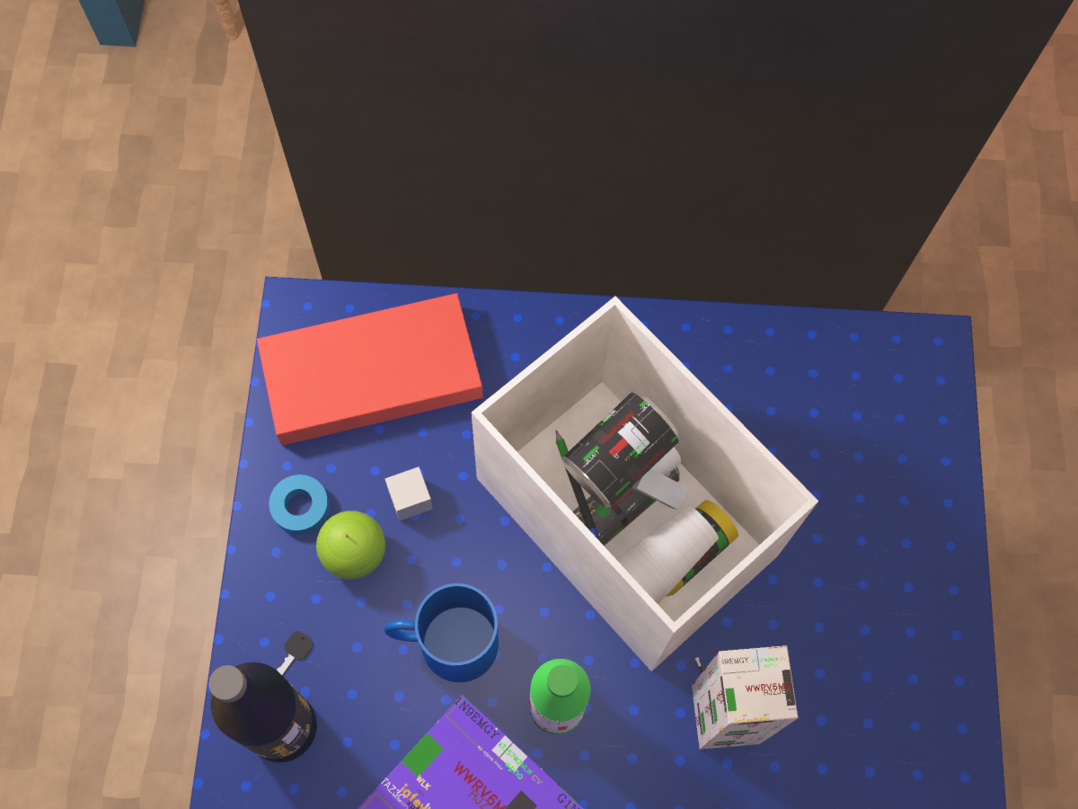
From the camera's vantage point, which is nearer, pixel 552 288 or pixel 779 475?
pixel 779 475

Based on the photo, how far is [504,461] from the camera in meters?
1.366

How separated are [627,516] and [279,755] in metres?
0.456

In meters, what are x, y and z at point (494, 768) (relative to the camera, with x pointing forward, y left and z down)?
(1.372, 0.046, 0.380)

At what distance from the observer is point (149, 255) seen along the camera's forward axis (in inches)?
95.12

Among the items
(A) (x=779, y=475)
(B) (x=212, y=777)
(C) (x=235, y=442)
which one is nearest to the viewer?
(A) (x=779, y=475)

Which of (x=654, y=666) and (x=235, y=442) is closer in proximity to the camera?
(x=654, y=666)

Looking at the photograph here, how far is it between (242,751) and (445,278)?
34.98 inches

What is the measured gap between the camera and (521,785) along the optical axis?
4.483ft

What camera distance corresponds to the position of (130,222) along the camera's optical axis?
244.0cm

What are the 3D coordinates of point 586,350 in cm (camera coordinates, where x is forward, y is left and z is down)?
(143.8, -5.2, -5.9)

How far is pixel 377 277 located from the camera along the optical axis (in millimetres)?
2091

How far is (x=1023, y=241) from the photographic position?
2.460 m

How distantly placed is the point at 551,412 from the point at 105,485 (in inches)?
41.73

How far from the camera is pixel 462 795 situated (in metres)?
1.362

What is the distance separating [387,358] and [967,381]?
704 mm

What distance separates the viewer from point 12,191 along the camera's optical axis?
245.9 cm
